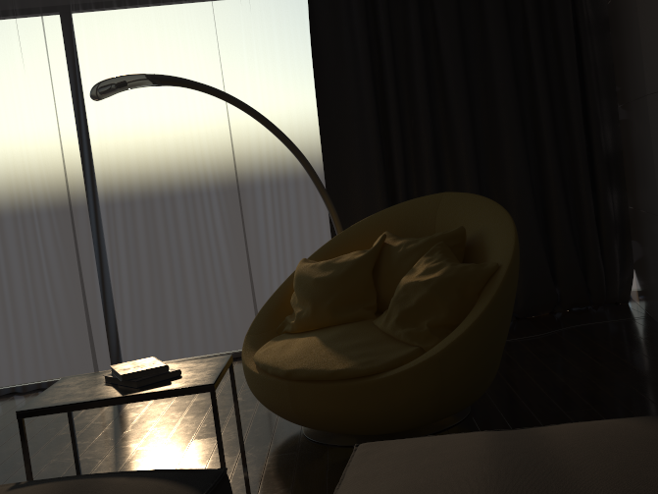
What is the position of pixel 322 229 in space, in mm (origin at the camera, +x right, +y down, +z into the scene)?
(-44, -123, 6007)

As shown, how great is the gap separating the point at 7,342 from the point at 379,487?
176 inches

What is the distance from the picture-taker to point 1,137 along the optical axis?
5844 millimetres

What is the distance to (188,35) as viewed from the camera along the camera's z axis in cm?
586

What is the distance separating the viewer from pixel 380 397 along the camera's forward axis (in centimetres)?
342

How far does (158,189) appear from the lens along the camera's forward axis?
19.5 ft

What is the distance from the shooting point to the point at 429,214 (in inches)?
172

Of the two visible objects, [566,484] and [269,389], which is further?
[269,389]

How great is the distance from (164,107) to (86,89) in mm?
498

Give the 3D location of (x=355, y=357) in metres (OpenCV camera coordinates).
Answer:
(0.11, 0.46, 3.59)

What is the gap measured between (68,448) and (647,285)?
3589 millimetres

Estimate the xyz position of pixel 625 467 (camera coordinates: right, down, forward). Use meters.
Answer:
(0.64, 0.48, 1.84)

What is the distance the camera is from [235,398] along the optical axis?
316 centimetres

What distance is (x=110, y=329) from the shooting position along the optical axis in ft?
19.4

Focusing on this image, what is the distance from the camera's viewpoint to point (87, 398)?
277 cm

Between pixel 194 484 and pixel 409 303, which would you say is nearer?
pixel 194 484

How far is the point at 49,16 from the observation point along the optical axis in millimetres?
5778

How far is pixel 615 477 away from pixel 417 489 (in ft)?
1.43

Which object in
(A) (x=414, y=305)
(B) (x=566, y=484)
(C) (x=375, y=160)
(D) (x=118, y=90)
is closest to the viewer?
(B) (x=566, y=484)

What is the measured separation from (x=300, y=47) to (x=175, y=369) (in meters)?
3.51

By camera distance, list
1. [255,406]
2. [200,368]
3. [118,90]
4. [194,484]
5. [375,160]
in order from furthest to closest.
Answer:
[375,160]
[255,406]
[118,90]
[200,368]
[194,484]

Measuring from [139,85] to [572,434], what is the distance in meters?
2.95
